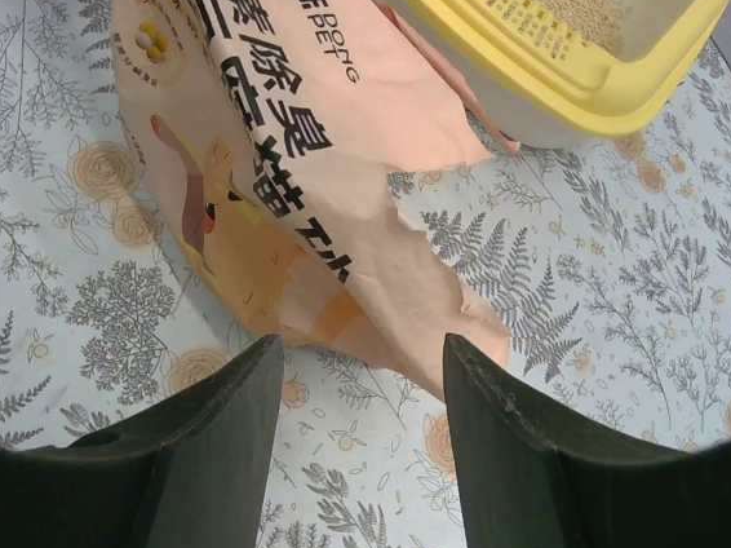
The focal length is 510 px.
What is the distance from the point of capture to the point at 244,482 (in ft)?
0.338

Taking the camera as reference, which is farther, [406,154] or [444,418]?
[444,418]

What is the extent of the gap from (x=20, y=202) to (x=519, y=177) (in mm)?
352

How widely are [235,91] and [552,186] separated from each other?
12.42 inches

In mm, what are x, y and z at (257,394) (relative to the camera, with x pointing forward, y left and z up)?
(114, 24, -27)

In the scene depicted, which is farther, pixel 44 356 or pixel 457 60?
pixel 457 60

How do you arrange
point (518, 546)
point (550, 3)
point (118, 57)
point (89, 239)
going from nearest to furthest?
point (518, 546)
point (118, 57)
point (89, 239)
point (550, 3)

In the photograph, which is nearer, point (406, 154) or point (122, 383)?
point (406, 154)

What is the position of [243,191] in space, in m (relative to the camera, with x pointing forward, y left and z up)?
(0.213, 0.051, 0.034)

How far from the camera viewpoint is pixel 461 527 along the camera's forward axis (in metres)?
0.330

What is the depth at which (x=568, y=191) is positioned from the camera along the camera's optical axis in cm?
42.2

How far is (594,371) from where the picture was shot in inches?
15.26

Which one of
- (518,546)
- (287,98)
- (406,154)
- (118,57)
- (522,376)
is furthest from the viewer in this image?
(522,376)

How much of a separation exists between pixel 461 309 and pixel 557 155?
26.6 cm

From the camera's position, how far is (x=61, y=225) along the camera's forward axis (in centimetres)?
30.6

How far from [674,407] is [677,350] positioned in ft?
0.154

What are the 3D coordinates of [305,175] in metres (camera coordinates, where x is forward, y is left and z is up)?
(0.179, 0.021, 0.035)

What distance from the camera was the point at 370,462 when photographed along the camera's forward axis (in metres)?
0.324

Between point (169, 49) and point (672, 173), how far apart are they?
441 mm

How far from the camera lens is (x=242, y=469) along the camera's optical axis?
100mm

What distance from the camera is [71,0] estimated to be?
13.46 inches

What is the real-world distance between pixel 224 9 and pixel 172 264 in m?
0.180

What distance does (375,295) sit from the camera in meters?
0.199
